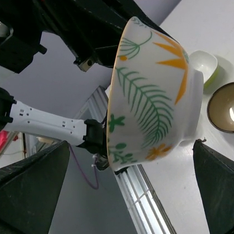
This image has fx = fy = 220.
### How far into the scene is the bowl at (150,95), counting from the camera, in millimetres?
123 millimetres

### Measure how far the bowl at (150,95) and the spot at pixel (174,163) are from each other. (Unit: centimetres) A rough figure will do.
47 centimetres

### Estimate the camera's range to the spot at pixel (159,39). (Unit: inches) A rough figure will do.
5 inches

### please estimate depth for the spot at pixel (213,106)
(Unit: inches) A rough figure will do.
19 inches

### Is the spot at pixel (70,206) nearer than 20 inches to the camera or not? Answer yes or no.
No

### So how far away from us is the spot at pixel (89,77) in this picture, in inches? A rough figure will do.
35 inches

